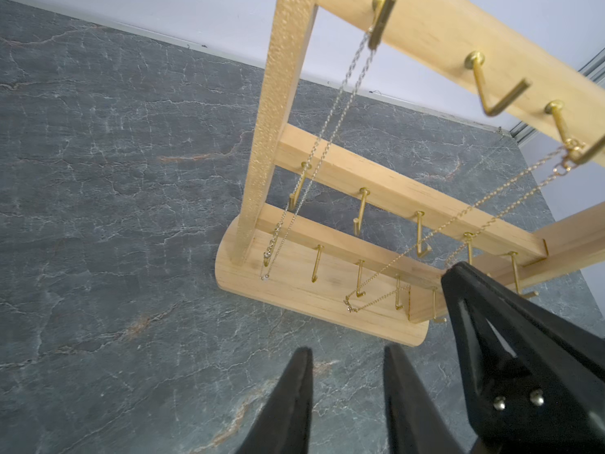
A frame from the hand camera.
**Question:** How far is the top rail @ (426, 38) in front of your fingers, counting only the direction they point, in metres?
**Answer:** 0.049 m

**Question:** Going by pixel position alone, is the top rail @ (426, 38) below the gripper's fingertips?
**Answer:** no

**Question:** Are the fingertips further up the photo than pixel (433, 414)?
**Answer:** yes

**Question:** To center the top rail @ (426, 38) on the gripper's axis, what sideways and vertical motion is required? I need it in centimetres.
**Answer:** 2.9 cm right, 9.3 cm up

